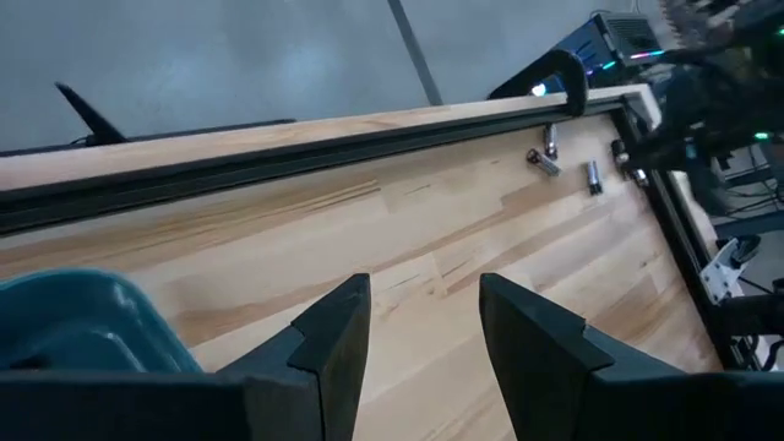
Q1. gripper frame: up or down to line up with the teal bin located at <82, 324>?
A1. Move down.

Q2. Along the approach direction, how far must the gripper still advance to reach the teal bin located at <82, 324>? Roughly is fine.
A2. Looks like 9cm.

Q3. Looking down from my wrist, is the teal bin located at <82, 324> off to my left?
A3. yes

